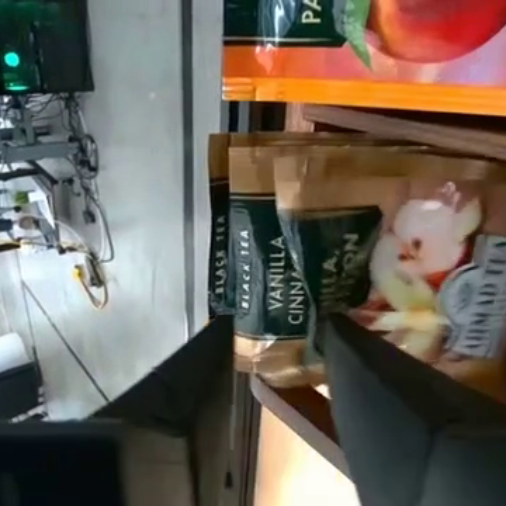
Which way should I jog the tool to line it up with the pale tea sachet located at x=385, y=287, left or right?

right

